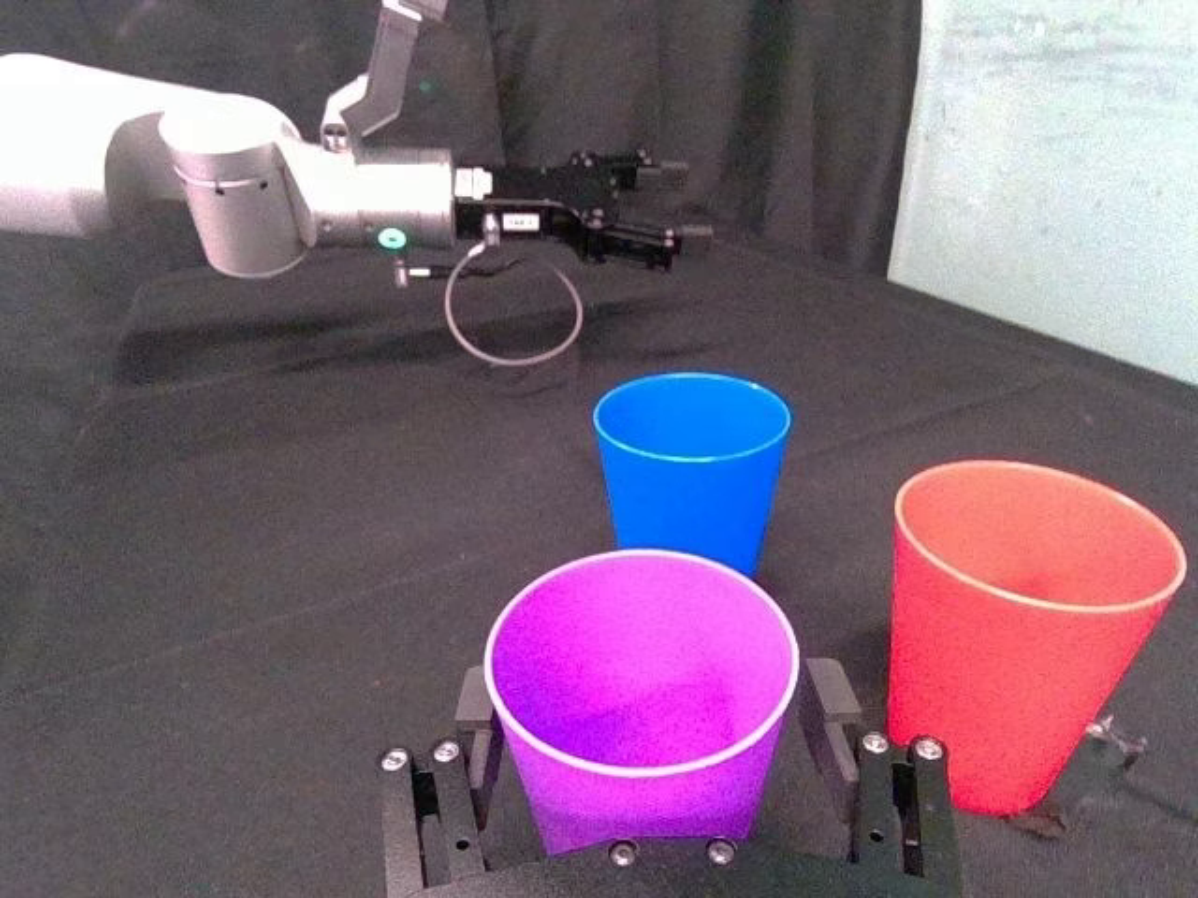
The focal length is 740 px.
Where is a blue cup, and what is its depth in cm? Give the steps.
Pixel: (659, 459)
Edge pixels: (600, 446), (775, 483)
Apparent span = √((775 - 600)² + (483 - 446)²) = 179 px
Physical span ≈ 5.7 cm
Distance from the camera = focal length · physical span / apparent span = 740 · 5.7 / 179 = 23.6 cm
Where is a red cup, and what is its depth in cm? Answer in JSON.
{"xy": [1037, 579], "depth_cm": 21.3}
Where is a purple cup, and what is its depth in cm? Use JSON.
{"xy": [642, 665], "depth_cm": 19.2}
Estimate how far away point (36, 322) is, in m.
0.804
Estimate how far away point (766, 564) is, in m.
0.303
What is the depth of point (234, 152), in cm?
37.5
